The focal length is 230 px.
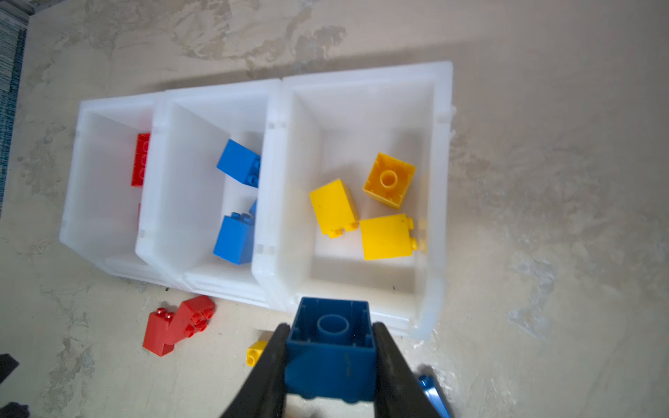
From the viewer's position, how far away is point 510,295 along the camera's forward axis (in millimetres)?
194

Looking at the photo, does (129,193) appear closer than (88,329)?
Yes

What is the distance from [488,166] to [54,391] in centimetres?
62.4

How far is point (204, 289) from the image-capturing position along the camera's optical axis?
23.5 cm

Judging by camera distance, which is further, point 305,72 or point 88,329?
point 88,329

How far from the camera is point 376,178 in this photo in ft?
0.647

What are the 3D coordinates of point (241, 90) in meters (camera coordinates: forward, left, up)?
(0.193, 0.073, 0.088)

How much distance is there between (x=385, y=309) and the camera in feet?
0.595

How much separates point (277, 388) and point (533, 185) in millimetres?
233

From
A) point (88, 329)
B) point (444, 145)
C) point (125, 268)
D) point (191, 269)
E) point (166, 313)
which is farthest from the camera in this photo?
point (88, 329)

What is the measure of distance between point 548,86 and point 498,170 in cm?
7.8

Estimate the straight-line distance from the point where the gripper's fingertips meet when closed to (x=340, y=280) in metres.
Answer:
0.140

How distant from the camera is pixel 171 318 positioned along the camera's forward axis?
283 mm

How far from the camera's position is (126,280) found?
12.74 inches

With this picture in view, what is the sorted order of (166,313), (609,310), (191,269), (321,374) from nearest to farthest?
(321,374) < (609,310) < (191,269) < (166,313)

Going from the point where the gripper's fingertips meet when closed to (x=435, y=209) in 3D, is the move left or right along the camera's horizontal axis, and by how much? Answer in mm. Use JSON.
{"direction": "right", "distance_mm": 64}

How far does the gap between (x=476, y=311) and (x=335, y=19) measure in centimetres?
31.0

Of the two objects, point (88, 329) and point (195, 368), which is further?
point (88, 329)

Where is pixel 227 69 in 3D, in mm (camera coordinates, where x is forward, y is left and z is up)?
(302, 134, 164)

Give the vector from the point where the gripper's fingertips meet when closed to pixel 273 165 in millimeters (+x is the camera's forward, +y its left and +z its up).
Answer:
(84, 42, 79)

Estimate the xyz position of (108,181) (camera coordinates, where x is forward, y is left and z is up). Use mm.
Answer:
(280, 266, 27)

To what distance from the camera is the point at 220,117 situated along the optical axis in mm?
237

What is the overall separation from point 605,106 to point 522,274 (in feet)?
0.464

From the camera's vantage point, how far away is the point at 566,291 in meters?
0.184

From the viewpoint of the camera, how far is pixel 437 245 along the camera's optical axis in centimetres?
14.2

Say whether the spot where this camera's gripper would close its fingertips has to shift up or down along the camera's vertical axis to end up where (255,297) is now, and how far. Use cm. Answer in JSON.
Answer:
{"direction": "down", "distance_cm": 3.1}

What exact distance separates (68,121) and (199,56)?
27.8 cm
